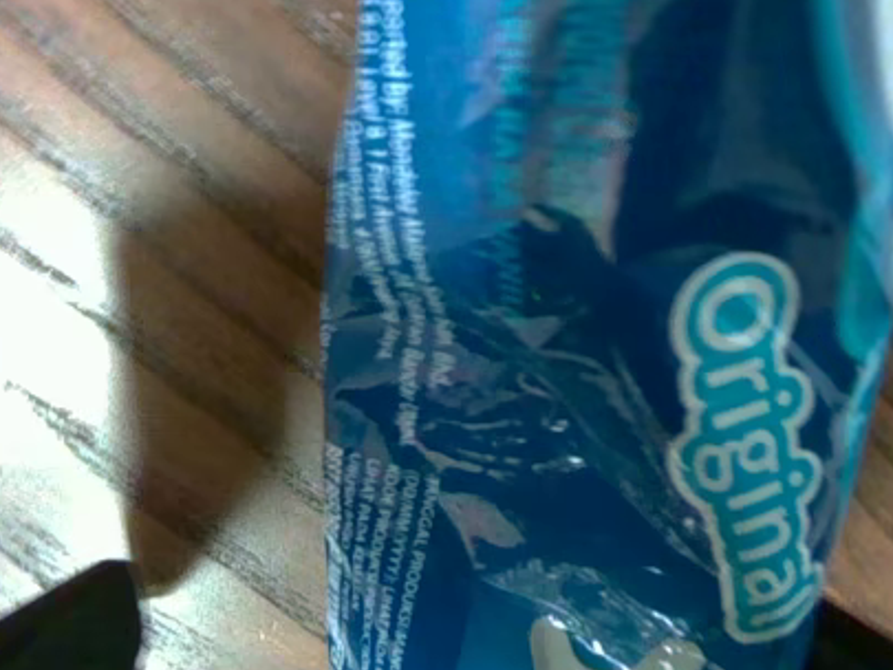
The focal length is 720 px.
Which way must you shift to be aligned with the blue packet at (638, 122): left or right?
Right

wrist cam says up or down from the tool axis for the blue packet at (638, 122)?
Up

